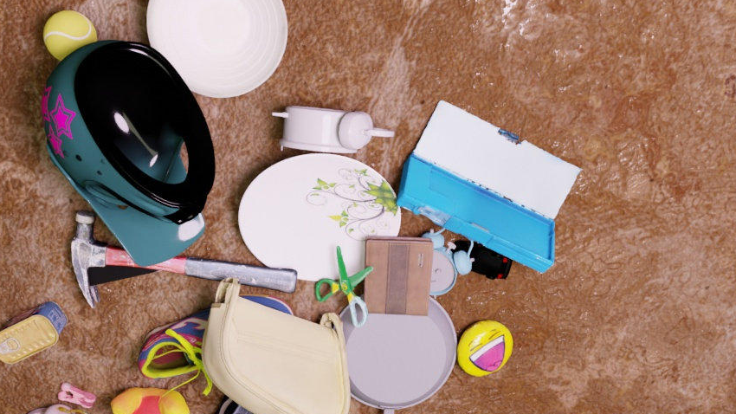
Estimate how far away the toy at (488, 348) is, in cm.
124.6
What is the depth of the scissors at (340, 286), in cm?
116.6
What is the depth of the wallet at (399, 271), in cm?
115.8
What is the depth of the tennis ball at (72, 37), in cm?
102.0
